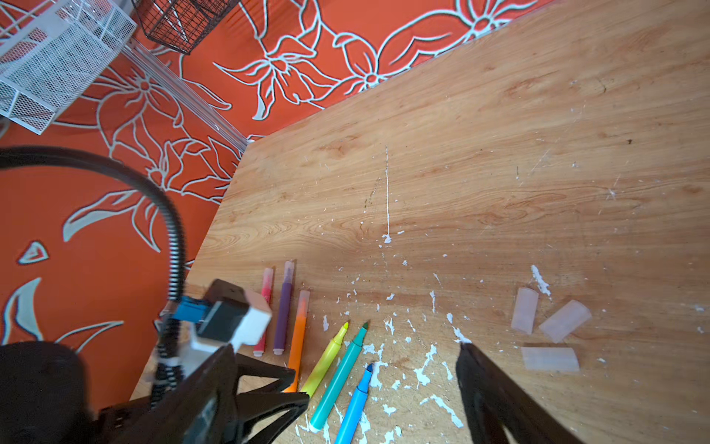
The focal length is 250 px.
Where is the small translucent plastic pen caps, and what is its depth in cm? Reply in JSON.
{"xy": [524, 315], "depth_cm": 22.8}
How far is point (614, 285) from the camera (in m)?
0.210
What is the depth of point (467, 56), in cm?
44.4
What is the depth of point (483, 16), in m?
0.452
